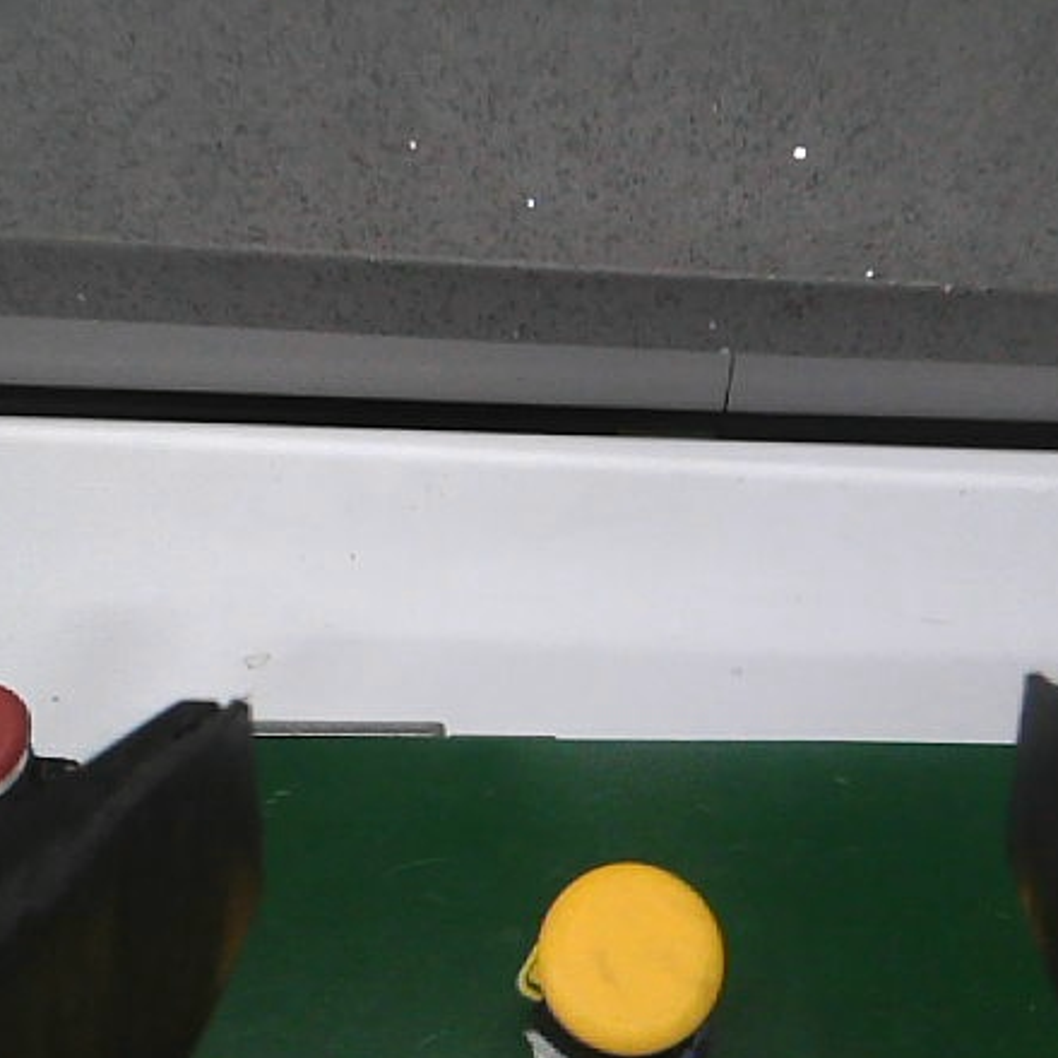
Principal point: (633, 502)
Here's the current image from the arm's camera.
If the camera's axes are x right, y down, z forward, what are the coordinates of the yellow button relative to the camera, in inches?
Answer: (0.0, 3.8, 10.0)
